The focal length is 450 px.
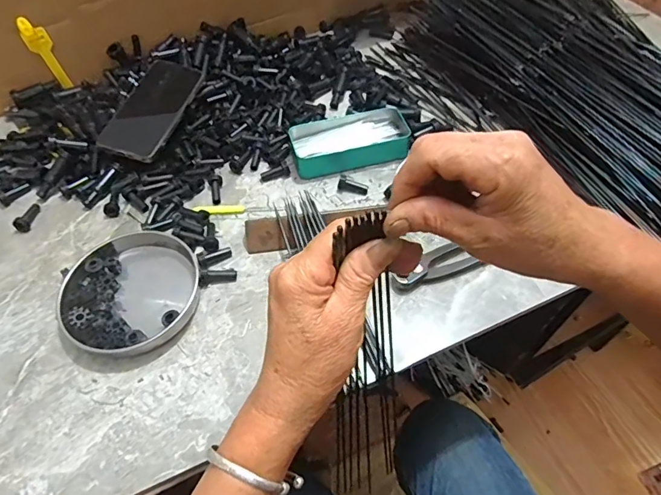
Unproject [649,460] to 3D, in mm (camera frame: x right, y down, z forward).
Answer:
(800, 534, 1131)

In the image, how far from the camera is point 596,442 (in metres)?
1.159

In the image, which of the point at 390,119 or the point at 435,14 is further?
the point at 435,14

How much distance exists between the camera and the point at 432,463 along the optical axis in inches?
23.63

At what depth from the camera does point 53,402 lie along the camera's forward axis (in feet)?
1.387

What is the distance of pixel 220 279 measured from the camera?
495mm

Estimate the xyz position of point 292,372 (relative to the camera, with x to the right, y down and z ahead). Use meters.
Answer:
(-0.021, 0.070, 0.252)

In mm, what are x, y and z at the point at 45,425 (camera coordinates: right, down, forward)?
(-259, 162, 410)

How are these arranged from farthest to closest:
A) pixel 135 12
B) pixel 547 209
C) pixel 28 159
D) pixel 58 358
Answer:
pixel 135 12, pixel 28 159, pixel 58 358, pixel 547 209

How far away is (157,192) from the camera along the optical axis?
0.565 m

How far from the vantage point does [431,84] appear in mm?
692

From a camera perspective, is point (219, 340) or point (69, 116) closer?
point (219, 340)

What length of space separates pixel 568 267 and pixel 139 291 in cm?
42.2

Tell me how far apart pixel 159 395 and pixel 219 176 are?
0.283 meters

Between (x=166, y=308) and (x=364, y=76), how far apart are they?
45.7 centimetres

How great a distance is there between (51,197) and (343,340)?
1.641 feet

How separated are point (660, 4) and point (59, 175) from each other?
2.195 m

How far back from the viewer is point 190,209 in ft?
1.788

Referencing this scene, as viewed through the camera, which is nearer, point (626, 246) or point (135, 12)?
point (626, 246)

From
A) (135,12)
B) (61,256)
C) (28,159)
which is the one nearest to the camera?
(61,256)

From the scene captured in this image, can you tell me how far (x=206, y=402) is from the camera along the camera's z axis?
0.418m

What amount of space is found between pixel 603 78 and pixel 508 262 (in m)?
0.468

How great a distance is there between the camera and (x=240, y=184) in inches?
23.08
